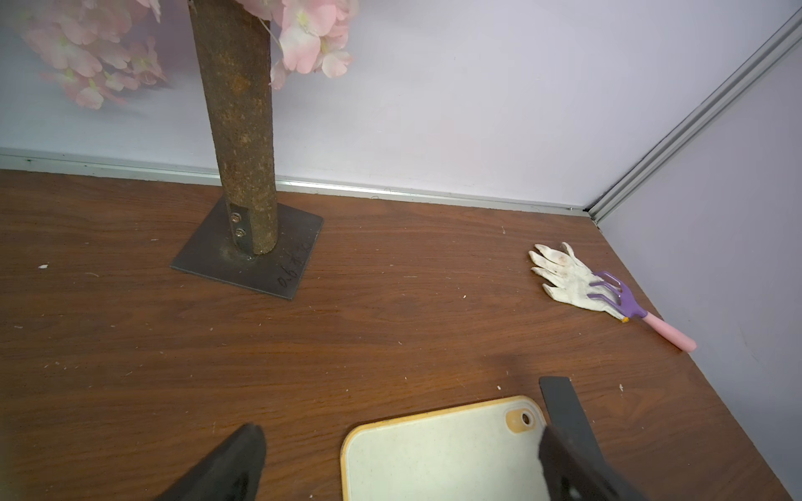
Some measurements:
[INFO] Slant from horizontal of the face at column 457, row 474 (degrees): 3
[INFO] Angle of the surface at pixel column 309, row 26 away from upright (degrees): 10
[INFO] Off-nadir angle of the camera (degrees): 42
